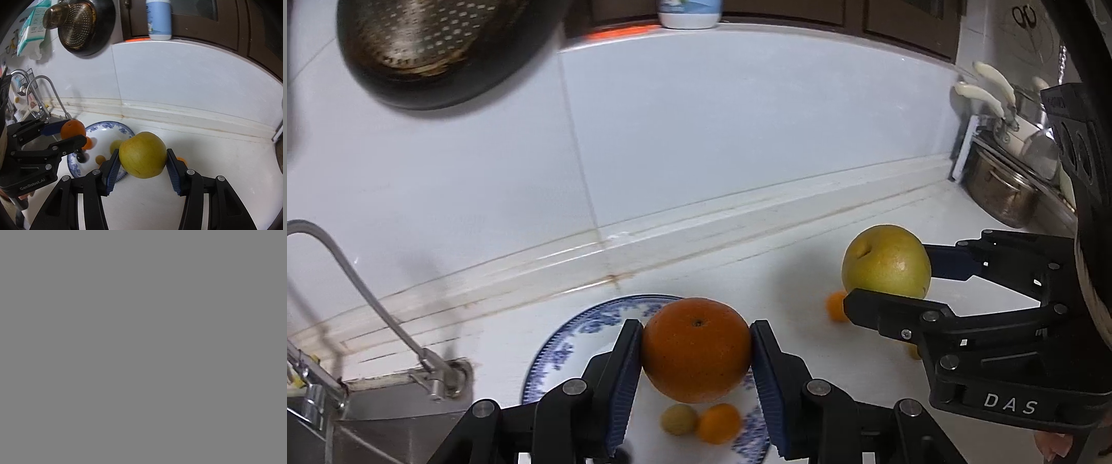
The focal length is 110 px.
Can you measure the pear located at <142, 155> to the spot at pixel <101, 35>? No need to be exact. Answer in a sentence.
A straight line from the pear located at <142, 155> to the spot at pixel <101, 35> would be 28 cm long.

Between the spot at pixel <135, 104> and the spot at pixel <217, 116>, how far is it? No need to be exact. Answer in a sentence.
Between the spot at pixel <217, 116> and the spot at pixel <135, 104>, the distance is 26 cm.

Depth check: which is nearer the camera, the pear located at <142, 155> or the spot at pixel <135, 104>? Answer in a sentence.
Between the spot at pixel <135, 104> and the pear located at <142, 155>, the nearer to the camera turns out to be the pear located at <142, 155>.

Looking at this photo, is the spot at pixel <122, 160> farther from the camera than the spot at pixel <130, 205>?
no

